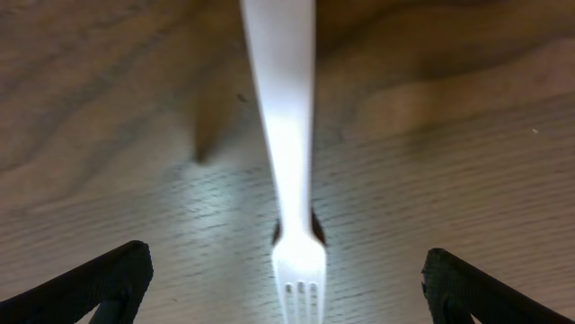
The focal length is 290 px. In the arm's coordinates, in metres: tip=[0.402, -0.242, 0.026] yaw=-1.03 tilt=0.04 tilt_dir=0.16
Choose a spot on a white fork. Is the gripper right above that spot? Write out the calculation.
White fork: pixel (278, 19)
Spot straight below the gripper: (283, 216)
Gap right in the picture ≈ -0.001 m
Gap up in the picture ≈ 0.074 m
Picture right, in the arm's axes = (cos(yaw), sin(yaw)) = (cos(-1.03), sin(-1.03)) = (0.515, -0.857)
Picture up, in the arm's axes = (-sin(yaw), cos(yaw)) = (0.857, 0.515)
Move = gap right × picture right + gap up × picture up = -0.001 × (0.515, -0.857) + 0.074 × (0.857, 0.515) = (0.063, 0.039) m
New position = tip + move = (0.402, -0.242) + (0.063, 0.039) = (0.465, -0.203) m
Length of the move = √(0.063² + 0.039²) = 0.074 m
Lined up (within 0.02 m)? 0.074 ≥ 0.02, so no
